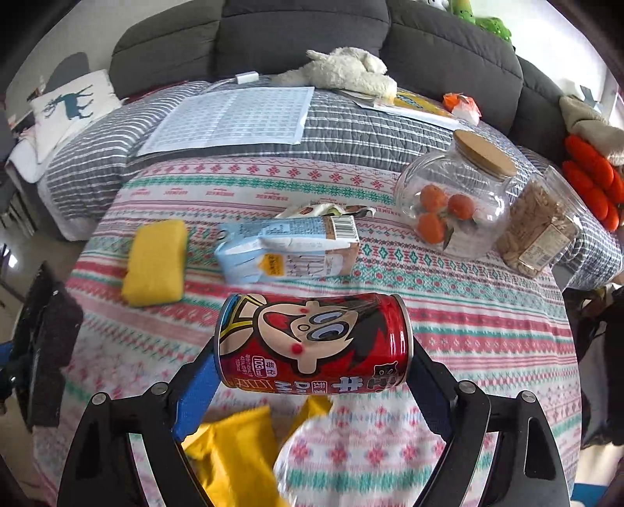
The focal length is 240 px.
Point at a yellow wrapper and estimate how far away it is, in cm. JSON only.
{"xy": [233, 452], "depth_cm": 12.5}
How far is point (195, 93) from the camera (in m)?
0.524
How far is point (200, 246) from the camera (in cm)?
23.8
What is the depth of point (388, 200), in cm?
29.3
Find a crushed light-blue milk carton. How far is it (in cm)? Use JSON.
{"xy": [288, 249], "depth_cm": 18.8}
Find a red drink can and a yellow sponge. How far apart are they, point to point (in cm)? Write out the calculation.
Red drink can: pixel (314, 343), depth ≈ 9.3 cm
Yellow sponge: pixel (155, 267), depth ≈ 18.5 cm
Offset in the image plane ≈ 14.7 cm
Depth offset = 18.5 - 9.3 = 9.2 cm
Total distance = sqrt(offset in the image plane^2 + depth offset^2) = sqrt(14.7^2 + 9.2^2) = 17.3 cm
